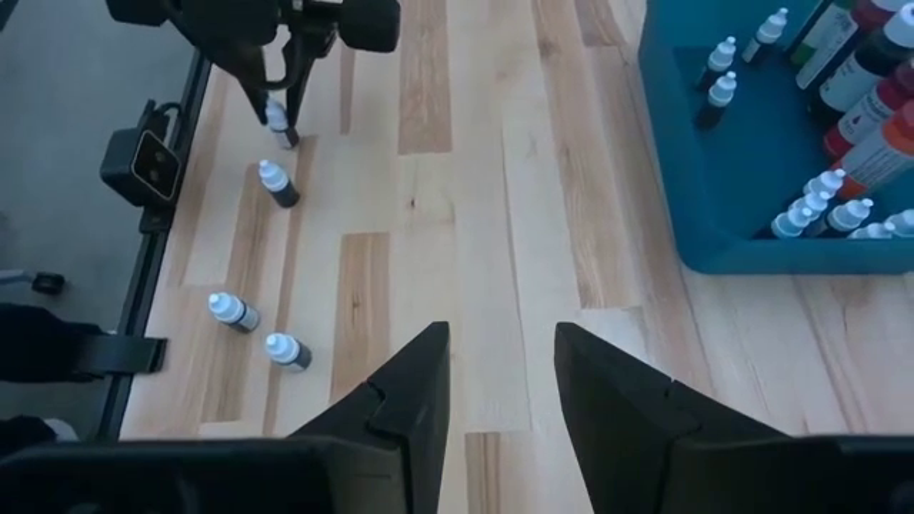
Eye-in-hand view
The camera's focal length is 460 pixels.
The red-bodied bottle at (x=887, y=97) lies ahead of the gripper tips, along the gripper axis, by 0.245 m.
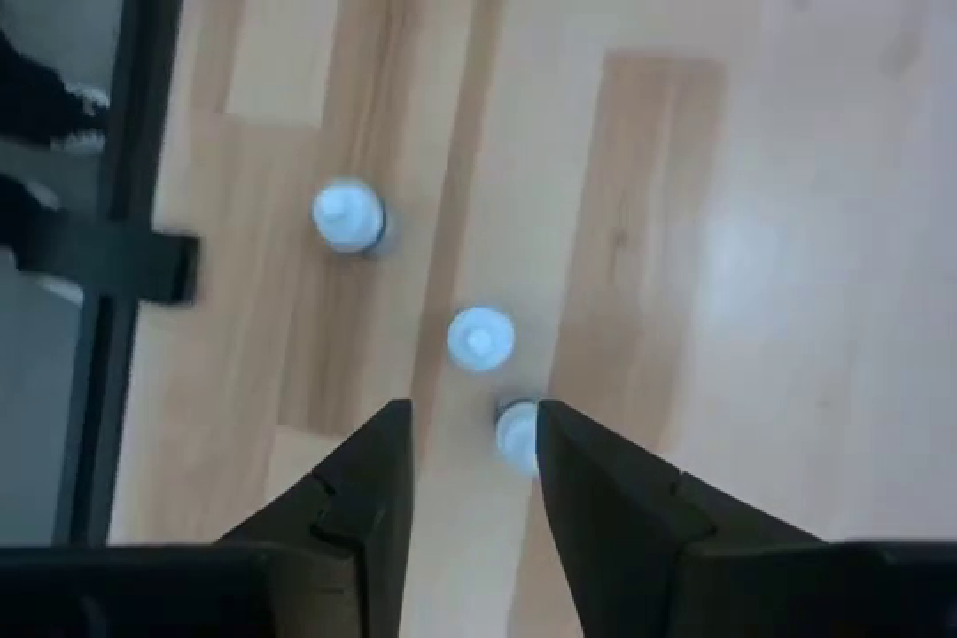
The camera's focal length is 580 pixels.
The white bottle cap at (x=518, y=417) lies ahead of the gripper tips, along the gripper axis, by 0.040 m.
